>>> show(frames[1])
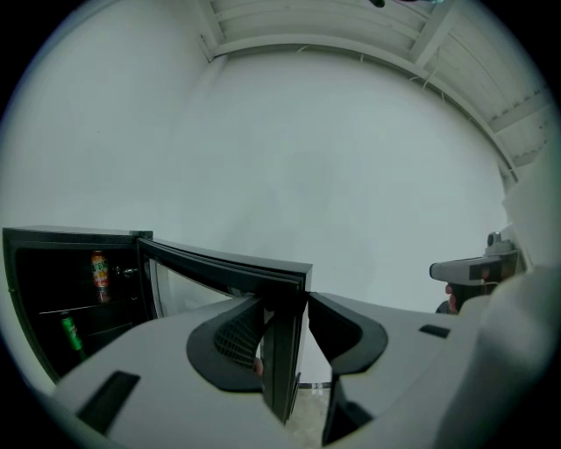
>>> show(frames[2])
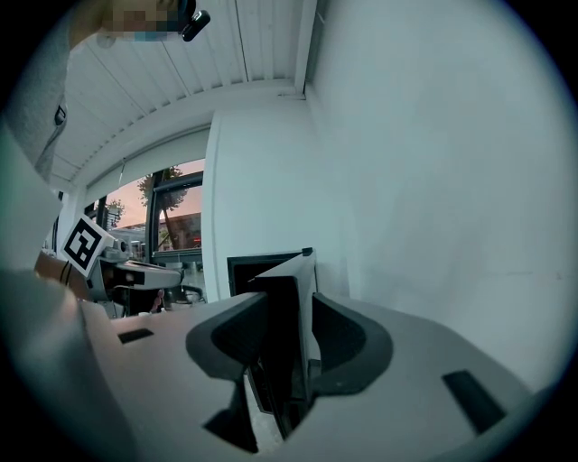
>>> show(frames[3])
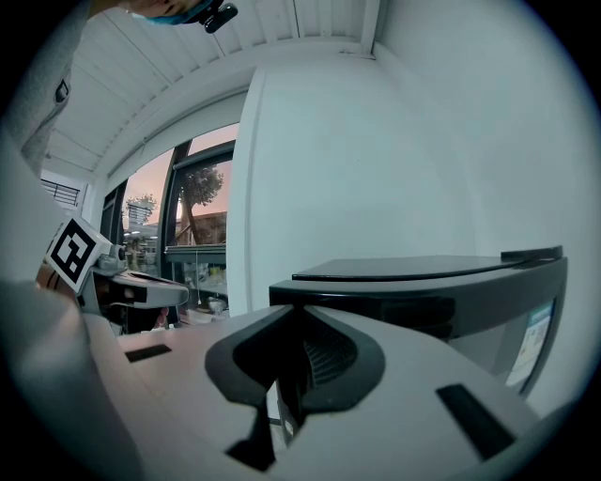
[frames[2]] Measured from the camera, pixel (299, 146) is 105.7 cm away.
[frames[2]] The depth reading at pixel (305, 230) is 95.4 cm.
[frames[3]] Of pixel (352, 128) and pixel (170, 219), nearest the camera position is pixel (352, 128).
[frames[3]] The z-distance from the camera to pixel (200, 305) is 94.2 cm.
